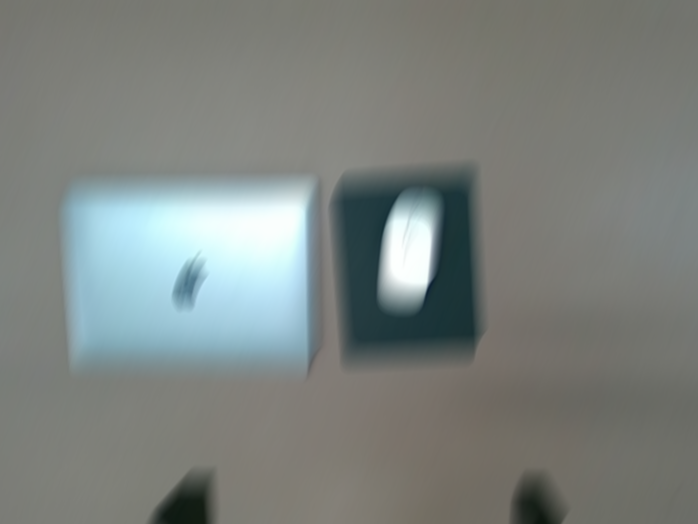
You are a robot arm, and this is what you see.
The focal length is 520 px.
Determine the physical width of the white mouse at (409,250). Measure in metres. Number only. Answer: 0.063
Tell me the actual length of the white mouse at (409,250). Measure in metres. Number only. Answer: 0.113
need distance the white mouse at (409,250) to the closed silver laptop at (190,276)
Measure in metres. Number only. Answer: 0.266
